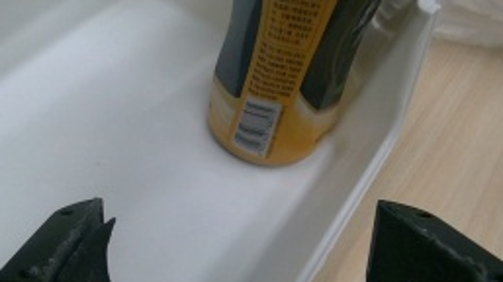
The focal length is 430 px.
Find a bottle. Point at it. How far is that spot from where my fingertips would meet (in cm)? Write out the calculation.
Where the fingertips would meet: pixel (237, 229), depth ≈ 11.4 cm
Bottle: pixel (304, 8), depth ≈ 13.4 cm
Ahead = object depth − fingertip depth = 13.4 − 11.4 = 2.0 cm
Right of the fingertips ≈ 2.3 cm
Down from the fingertips ≈ -6.9 cm
Total distance = √(ahead² + right² + down²) = √(2.0² + 2.3² + (-6.9)²) = 7.5 cm
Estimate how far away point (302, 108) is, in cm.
17.3
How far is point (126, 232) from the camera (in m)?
0.188
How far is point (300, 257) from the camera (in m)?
0.176
